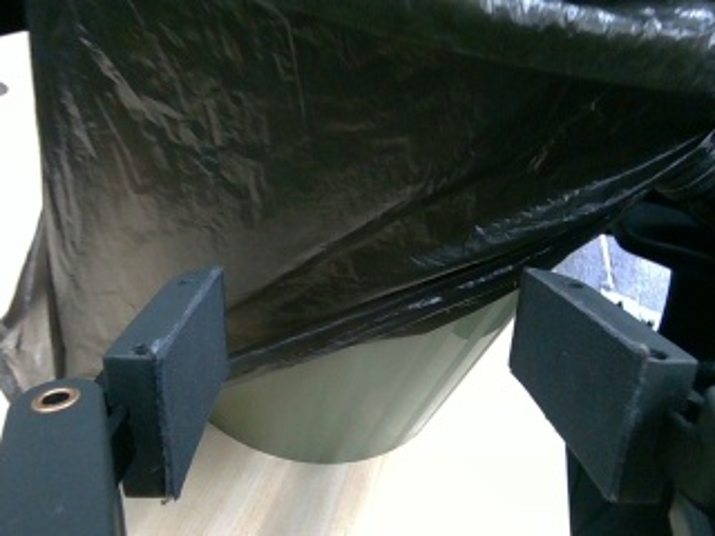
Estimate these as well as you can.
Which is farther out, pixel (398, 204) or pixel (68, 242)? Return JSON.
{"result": "pixel (68, 242)"}
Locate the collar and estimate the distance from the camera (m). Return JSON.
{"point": null, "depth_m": null}
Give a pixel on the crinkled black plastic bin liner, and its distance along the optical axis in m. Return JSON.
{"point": [358, 146], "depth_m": 0.125}
